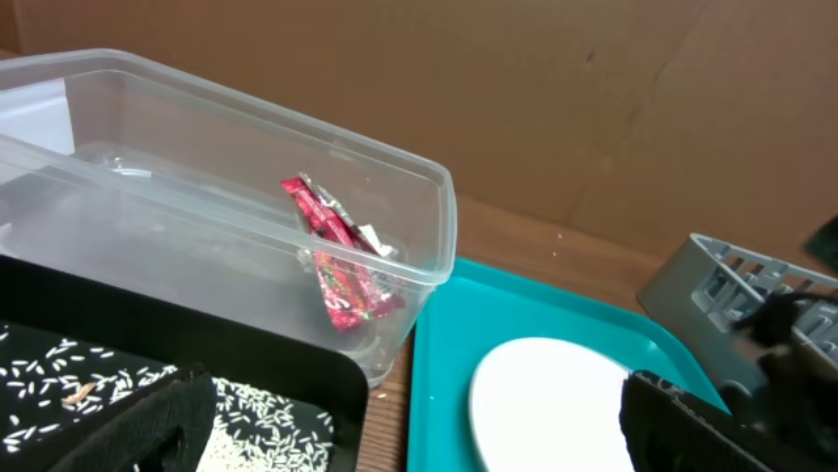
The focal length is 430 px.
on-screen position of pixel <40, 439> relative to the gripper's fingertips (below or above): Below
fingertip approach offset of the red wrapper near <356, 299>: 13.9 centimetres
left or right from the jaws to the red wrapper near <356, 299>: Left
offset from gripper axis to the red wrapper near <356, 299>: 3.7 centimetres left / 7.2 centimetres down
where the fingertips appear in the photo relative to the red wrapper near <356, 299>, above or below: Below
